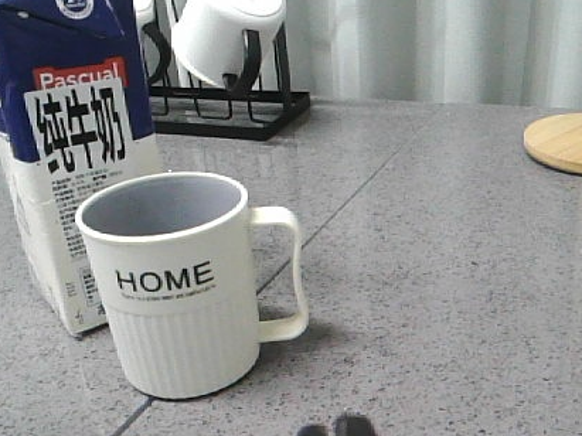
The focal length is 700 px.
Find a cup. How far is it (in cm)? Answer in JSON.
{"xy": [167, 237], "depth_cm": 31.3}
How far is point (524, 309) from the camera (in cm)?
41.8
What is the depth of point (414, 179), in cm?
60.0
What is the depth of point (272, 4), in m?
0.637
